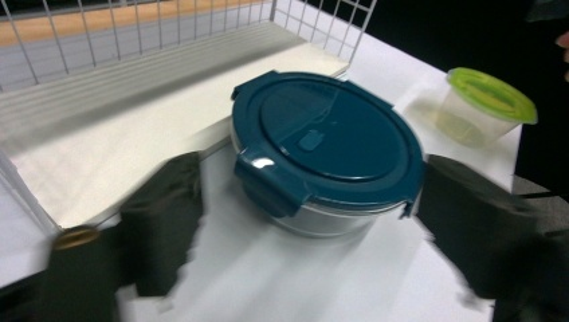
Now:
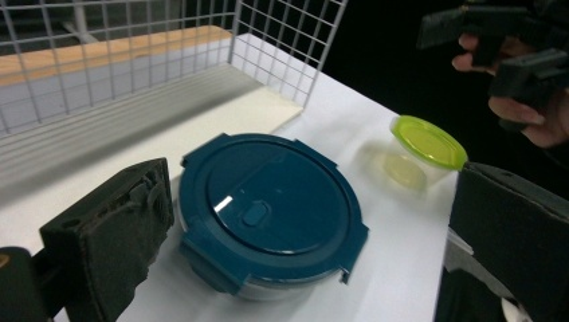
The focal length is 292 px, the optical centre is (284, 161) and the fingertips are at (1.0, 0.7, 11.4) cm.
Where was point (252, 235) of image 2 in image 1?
[308, 159]
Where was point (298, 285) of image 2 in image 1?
[358, 210]
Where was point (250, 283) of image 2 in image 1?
[308, 206]
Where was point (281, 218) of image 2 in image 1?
[336, 146]
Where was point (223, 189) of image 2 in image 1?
[276, 117]
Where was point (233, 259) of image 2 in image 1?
[290, 179]
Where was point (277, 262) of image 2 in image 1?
[335, 185]
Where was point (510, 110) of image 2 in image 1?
out of view
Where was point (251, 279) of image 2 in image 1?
[310, 200]
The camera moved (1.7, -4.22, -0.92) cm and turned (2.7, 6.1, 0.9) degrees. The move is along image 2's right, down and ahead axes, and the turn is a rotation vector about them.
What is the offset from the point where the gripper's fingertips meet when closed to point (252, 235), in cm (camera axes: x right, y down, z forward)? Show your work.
Match in image 1: (308, 159)
Lens distortion: small
Without the rotation = (308, 159) rotated by (-2.7, -6.1, -0.9) degrees = (277, 173)
Disparity in y = 173 − 235 = -62 px
Pixels from centre = 173 − 161 = 12 px
Depth = (focal length × move down − pixels from centre × move ahead) / disparity = (292 × (-4.22) − 12 × (-0.92)) / (-62) = (-1232.24 − (-11.04)) / (-62) = -1221.2 / (-62) = 19.7 cm
Right of the camera = (x − centre x) × depth / focal length = (252 − 284) × 19.7 / 292 = -2.2 cm
Down from the camera = (y − centre y) × depth / focal length = (235 − 161) × 19.7 / 292 = 5.0 cm
From the fingertips = (right, down, depth) − fingertips = (-2.2, 5.0, 19.7) − (1.0, 0.7, 11.4) = (-3.2, 4.3, 8.3) cm
If I closed now, would that point be between the fingertips? no
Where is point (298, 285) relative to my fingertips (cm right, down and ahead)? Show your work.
Match in image 1: (358, 210)
Lens distortion: small
Without the rotation = (358, 210) rotated by (-2.7, -6.1, -0.9) degrees = (327, 222)
Disparity in y = 222 − 285 = -63 px
Pixels from centre = 222 − 161 = 61 px
Depth = (focal length × move down − pixels from centre × move ahead) / disparity = (292 × (-4.22) − 61 × (-0.92)) / (-63) = (-1232.24 − (-56.12)) / (-63) = -1176.12 / (-63) = 18.7 cm
Right of the camera = (x − centre x) × depth / focal length = (298 − 284) × 18.7 / 292 = 0.9 cm
Down from the camera = (y − centre y) × depth / focal length = (285 − 161) × 18.7 / 292 = 7.9 cm
From the fingertips = (right, down, depth) − fingertips = (0.9, 7.9, 18.7) − (1.0, 0.7, 11.4) = (-0.1, 7.2, 7.3) cm
If I closed now, would that point be between the fingertips? no
